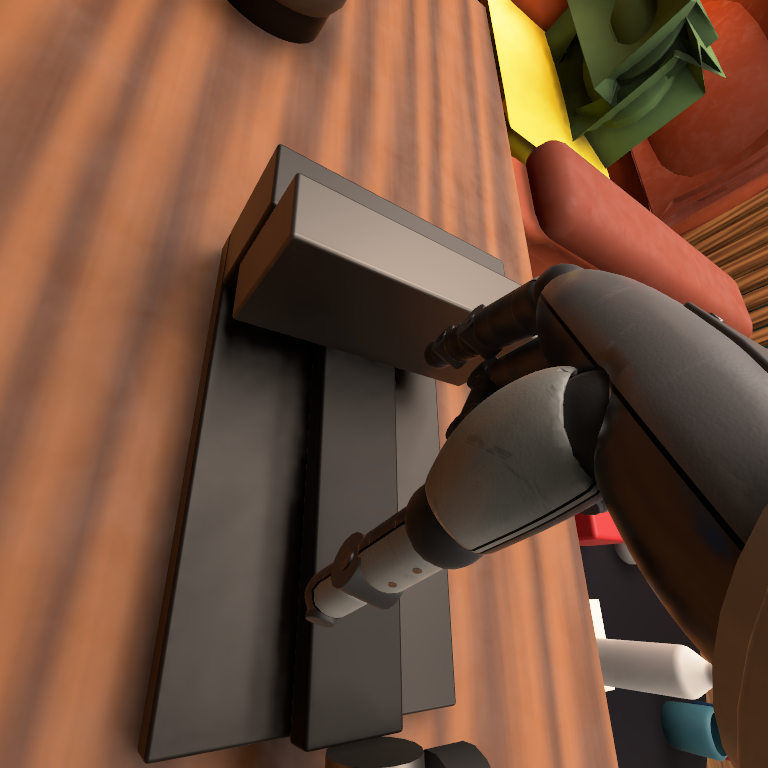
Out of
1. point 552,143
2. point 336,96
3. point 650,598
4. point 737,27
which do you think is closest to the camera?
point 336,96

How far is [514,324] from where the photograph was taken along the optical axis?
126mm

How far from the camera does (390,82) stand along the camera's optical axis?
481 mm

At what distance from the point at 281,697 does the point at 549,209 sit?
0.691 m

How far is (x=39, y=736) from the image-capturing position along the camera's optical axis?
0.565 ft

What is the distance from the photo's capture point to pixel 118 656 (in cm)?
19.3

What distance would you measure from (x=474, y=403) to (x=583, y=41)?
1.717 m

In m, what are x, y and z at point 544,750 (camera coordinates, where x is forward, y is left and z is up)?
(0.301, -0.105, -0.241)

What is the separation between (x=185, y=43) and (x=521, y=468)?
0.405 m

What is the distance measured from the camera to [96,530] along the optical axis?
0.670 ft

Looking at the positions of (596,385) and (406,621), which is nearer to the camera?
(596,385)

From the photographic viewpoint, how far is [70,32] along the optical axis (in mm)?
283

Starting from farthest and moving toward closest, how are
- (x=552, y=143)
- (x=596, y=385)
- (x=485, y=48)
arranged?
(x=552, y=143), (x=485, y=48), (x=596, y=385)

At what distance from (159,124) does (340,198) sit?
182 millimetres

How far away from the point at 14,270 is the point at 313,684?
23.6 cm

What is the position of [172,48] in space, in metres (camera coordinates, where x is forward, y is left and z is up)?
(0.326, 0.150, 0.239)

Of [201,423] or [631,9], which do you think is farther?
[631,9]

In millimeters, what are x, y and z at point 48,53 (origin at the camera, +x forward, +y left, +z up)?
(270, 198, 195)

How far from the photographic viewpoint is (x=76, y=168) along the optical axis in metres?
0.256

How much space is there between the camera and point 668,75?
1.264 metres

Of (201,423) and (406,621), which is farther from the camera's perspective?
(406,621)

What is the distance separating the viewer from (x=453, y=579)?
306 millimetres

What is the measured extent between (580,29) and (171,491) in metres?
1.786
